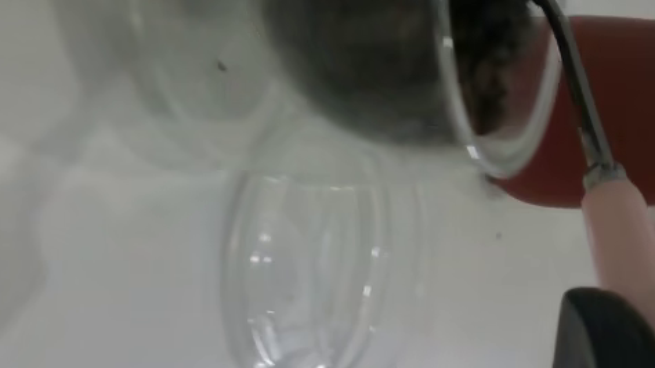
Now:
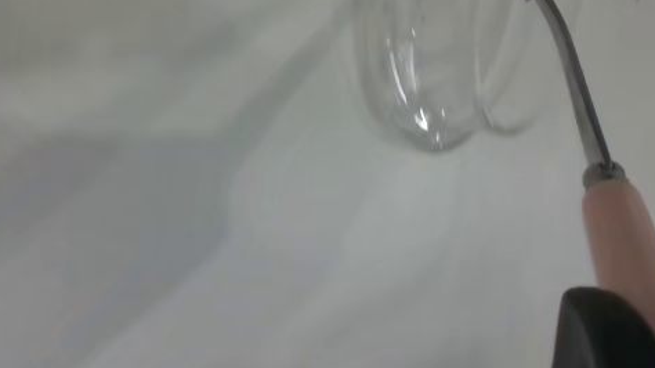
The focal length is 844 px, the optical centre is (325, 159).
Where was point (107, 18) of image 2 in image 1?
[17, 347]
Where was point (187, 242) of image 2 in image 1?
out of view
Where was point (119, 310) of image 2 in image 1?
out of view
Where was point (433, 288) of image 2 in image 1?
out of view
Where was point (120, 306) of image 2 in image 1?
out of view
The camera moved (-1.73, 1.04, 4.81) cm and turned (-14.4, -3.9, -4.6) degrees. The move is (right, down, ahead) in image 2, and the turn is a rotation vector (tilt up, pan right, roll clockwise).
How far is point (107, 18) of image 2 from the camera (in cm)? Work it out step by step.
In image 1: (17, 347)
Lens distortion: small
Without the rotation = (17, 347) rotated by (14.4, 3.9, 4.6) degrees = (81, 108)
Shift in y = 108 - 18 = 90 px
Pixels from centre = 108 - 159 = -51 px
Depth = (focal length * move down - pixels from centre * move ahead) / shift = (844 * 1.04 - (-51) * 4.81) / 90 = (877.76 - (-245.31)) / 90 = 1123.07 / 90 = 12.5 cm
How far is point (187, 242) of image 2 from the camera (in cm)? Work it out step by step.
In image 1: out of view, so can't triangulate
Estimated depth ~ 15.7 cm
